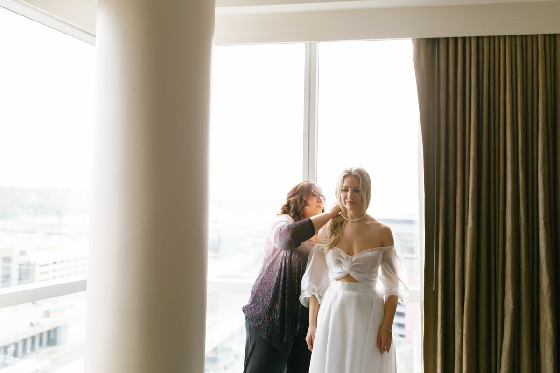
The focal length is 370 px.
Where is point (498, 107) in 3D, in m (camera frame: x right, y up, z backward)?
(1.34, 0.49, -2.29)

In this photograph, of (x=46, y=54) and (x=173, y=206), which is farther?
(x=46, y=54)

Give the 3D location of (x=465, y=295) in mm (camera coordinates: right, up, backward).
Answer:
(1097, -643, -2193)

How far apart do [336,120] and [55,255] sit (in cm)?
205

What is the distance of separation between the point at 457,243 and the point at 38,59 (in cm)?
273

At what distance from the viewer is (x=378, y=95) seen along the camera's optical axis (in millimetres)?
2627

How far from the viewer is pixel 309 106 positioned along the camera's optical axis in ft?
8.75

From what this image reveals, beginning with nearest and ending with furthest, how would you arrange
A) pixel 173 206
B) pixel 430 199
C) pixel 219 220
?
pixel 173 206 < pixel 430 199 < pixel 219 220

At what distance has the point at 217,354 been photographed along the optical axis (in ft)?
9.09

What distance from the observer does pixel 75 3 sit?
2.23 metres

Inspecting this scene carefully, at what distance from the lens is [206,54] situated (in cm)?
172

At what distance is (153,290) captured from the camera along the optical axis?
1556mm

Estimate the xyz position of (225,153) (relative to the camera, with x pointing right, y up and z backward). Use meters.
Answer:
(-0.42, 0.25, -2.83)

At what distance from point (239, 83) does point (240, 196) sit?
2.83ft

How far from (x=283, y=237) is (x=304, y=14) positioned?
5.02ft

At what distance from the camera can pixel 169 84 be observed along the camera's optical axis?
5.19ft

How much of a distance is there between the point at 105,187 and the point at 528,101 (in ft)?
7.88

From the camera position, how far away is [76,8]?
2.24 metres

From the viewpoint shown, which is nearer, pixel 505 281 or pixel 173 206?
pixel 173 206

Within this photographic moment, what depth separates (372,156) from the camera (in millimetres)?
2613

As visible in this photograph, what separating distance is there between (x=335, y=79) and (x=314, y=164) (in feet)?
2.08

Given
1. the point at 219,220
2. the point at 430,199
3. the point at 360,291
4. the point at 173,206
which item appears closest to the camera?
the point at 173,206

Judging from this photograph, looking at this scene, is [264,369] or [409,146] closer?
[264,369]
